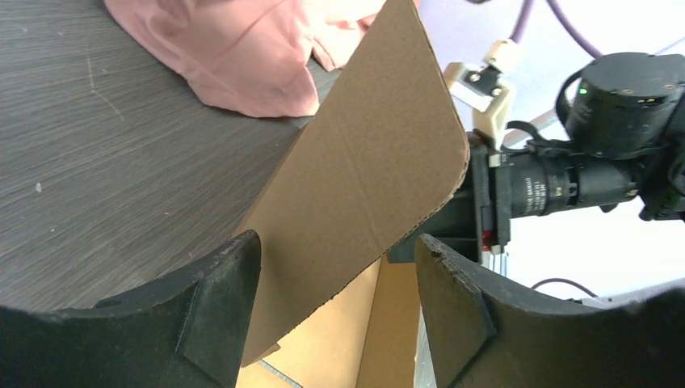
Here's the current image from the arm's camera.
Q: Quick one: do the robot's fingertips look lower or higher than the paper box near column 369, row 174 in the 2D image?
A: lower
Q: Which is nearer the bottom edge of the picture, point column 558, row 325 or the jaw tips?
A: point column 558, row 325
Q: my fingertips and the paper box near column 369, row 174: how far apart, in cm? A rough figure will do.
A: 5 centimetres
